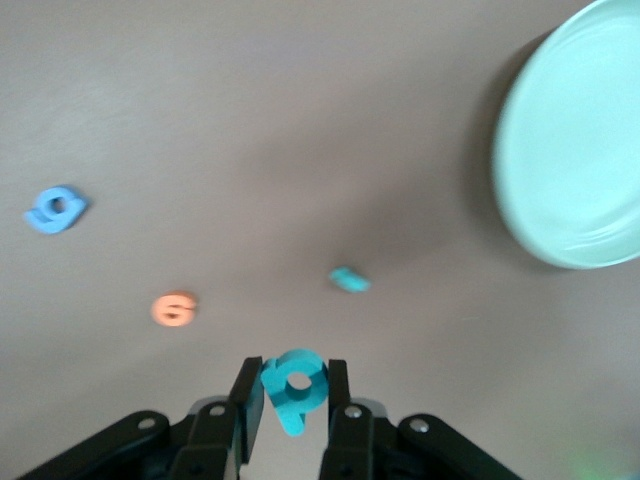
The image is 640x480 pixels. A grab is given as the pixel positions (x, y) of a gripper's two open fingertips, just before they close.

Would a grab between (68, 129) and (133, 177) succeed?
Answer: No

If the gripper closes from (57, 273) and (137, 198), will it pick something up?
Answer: No

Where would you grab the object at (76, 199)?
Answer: [[26, 184], [89, 231]]

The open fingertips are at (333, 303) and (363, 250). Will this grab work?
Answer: Yes

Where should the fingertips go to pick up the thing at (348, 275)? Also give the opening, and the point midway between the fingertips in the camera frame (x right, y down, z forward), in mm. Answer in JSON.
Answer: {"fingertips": [[337, 295], [361, 261]], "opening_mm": 33, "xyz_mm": [21, 29, 304]}

